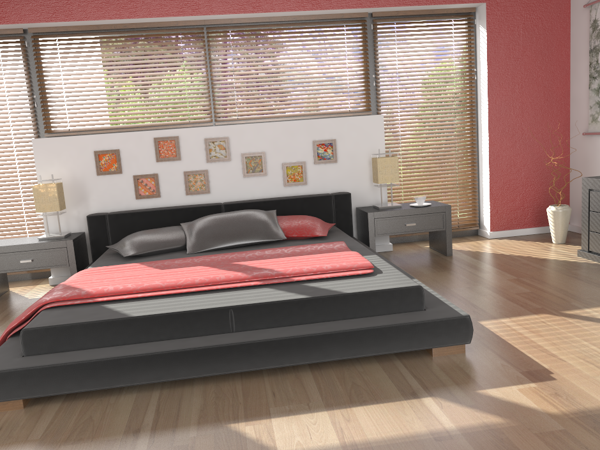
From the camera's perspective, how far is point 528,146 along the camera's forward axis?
5.23 m

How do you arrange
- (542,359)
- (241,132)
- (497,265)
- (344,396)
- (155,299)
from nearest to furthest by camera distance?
(344,396)
(542,359)
(155,299)
(497,265)
(241,132)

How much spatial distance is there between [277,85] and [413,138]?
1.34 meters

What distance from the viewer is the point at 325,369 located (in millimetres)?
2564

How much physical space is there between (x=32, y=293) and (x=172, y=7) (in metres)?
2.55

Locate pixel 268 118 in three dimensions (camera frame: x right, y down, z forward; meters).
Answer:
(-0.28, -0.95, 5.06)

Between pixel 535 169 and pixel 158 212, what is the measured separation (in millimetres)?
3421

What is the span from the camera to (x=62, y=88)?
4.76 metres

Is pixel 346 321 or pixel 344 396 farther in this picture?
pixel 346 321

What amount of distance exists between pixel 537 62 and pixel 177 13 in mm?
3183

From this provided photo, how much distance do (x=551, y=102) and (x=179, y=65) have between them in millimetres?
3353

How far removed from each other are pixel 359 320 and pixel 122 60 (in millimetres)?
3395

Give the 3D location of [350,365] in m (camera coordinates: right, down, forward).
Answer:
(0.23, 0.65, 2.60)

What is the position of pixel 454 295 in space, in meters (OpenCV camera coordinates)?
(0.97, 0.45, 3.56)

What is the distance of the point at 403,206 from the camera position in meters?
4.76

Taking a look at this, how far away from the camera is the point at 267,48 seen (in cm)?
501

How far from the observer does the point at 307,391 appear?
2358 millimetres

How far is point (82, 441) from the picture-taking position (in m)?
2.08

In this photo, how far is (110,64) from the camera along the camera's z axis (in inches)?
188

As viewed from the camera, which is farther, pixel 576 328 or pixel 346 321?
pixel 576 328

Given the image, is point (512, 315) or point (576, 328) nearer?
point (576, 328)

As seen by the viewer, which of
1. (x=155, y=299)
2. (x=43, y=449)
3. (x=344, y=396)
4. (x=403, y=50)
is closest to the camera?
(x=43, y=449)

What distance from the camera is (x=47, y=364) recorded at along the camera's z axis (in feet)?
7.75
